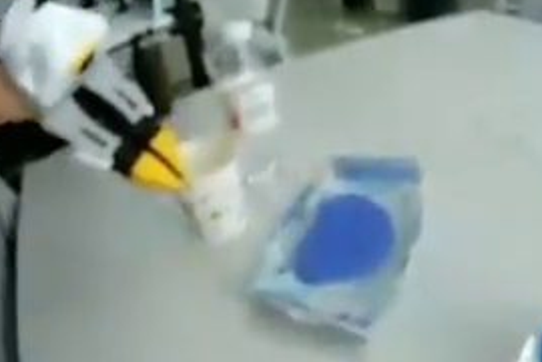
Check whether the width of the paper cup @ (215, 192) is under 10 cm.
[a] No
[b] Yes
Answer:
[b] Yes
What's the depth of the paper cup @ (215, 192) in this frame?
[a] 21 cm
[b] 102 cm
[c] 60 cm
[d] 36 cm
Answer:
[d] 36 cm
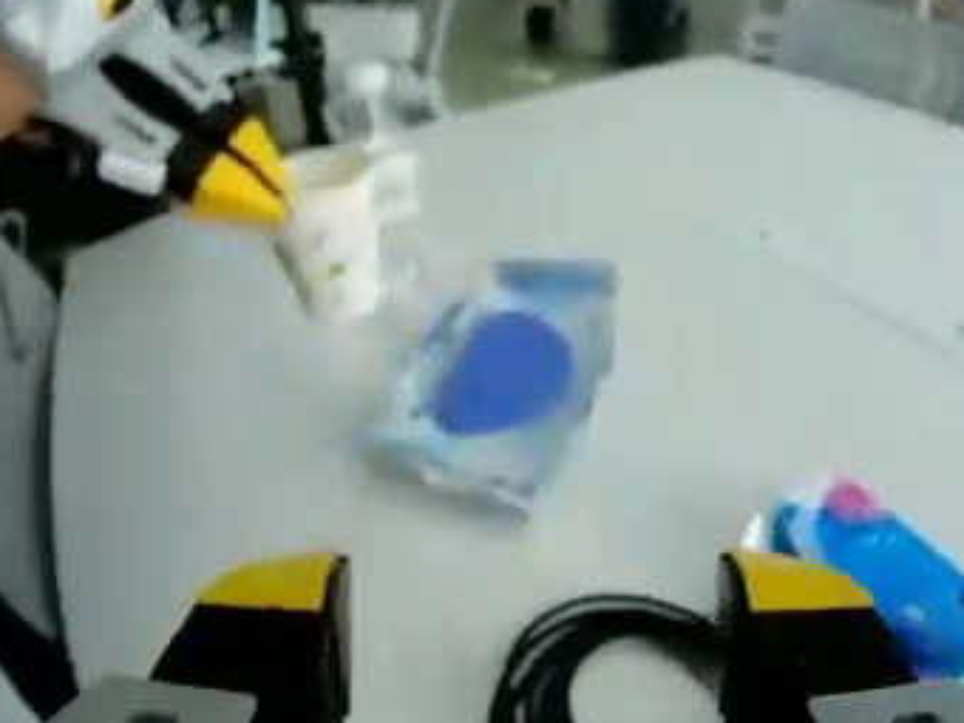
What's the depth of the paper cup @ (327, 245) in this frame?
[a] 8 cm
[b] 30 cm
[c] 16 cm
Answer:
[b] 30 cm
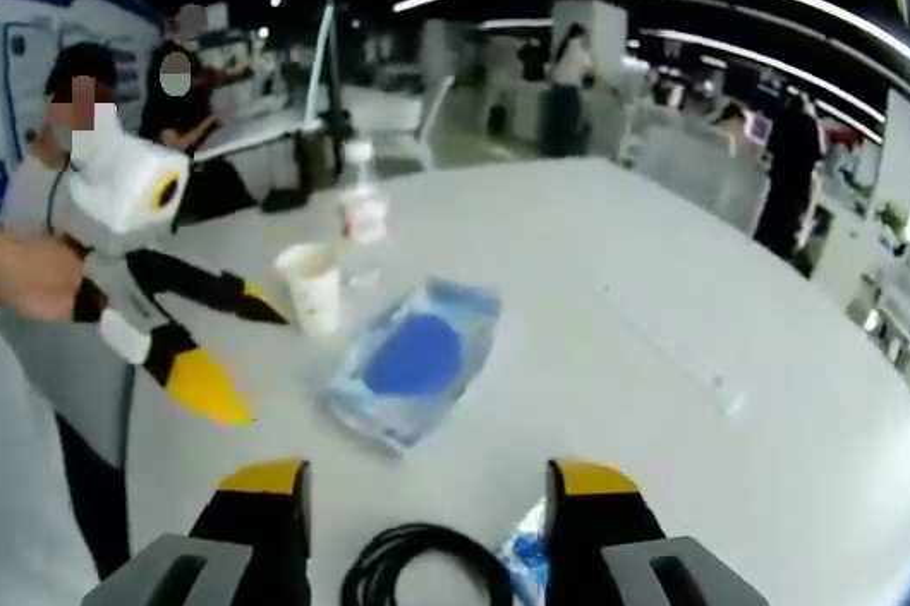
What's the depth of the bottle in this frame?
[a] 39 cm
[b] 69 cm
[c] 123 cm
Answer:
[a] 39 cm
